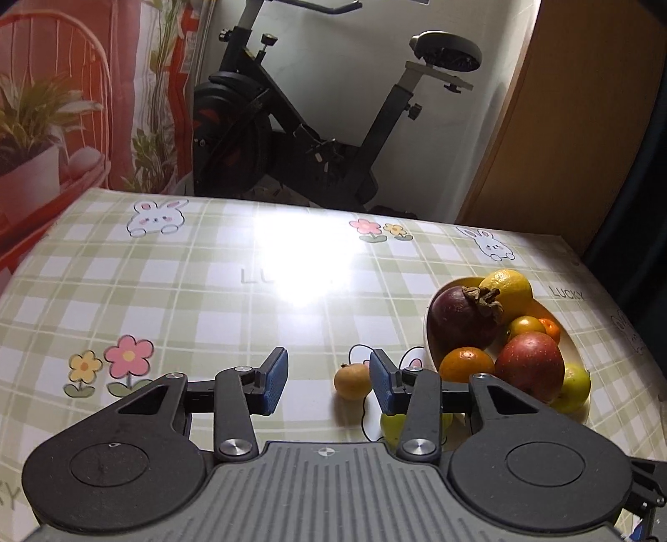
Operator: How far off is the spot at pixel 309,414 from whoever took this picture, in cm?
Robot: 19.7 centimetres
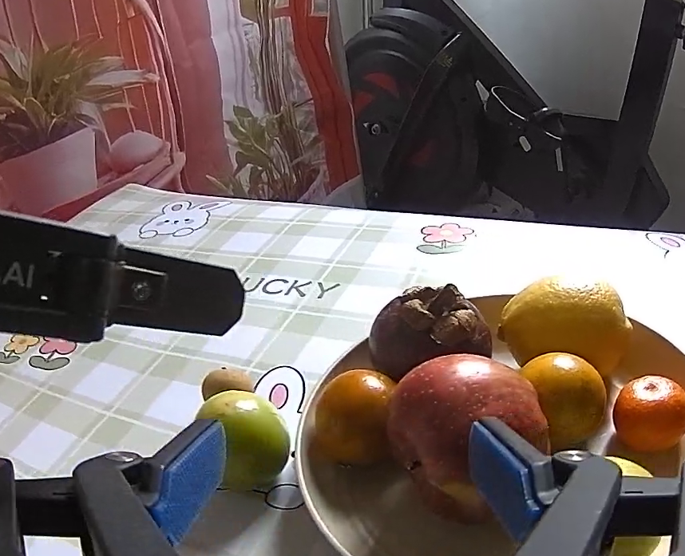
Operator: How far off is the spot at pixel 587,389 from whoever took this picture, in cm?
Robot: 23.8 centimetres
